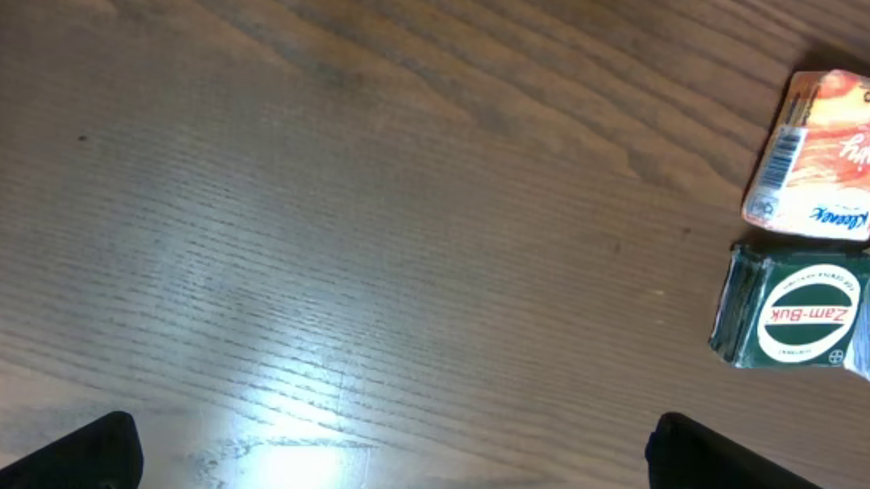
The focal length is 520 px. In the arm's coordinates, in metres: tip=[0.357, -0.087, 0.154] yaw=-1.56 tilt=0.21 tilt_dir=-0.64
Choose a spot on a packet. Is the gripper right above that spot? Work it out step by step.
Packet: pixel (793, 291)
Going straight down, the gripper lands at: (344, 233)
Error right in the picture ≈ 0.225 m
Error up in the picture ≈ -0.026 m
Picture right, in the arm's axes = (cos(yaw), sin(yaw)) = (cos(-1.56), sin(-1.56)) = (0.011, -1.000)
Picture up, in the arm's axes = (-sin(yaw), cos(yaw)) = (1.000, 0.011)
Move = error right × picture right + error up × picture up = 0.225 × (0.011, -1.000) + (-0.026) × (1.000, 0.011) = (-0.024, -0.225) m
New position = tip + move = (0.357, -0.087) + (-0.024, -0.225) = (0.333, -0.312) m
Length of the move = √((-0.024)² + (-0.225)²) = 0.226 m
Lined up (within 0.02 m)? 0.226 ≥ 0.02, so no
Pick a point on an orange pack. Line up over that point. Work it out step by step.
Orange pack: pixel (815, 194)
Going straight down, the gripper lands at: (344, 233)
Error right in the picture ≈ 0.219 m
Error up in the picture ≈ 0.024 m
Picture right, in the arm's axes = (cos(yaw), sin(yaw)) = (cos(-1.56), sin(-1.56)) = (0.011, -1.000)
Picture up, in the arm's axes = (-sin(yaw), cos(yaw)) = (1.000, 0.011)
Move = error right × picture right + error up × picture up = 0.219 × (0.011, -1.000) + 0.024 × (1.000, 0.011) = (0.026, -0.219) m
New position = tip + move = (0.357, -0.087) + (0.026, -0.219) = (0.383, -0.306) m
Length of the move = √(0.026² + (-0.219)²) = 0.221 m
Already lined up (within 0.02 m)? 0.221 ≥ 0.02, so no
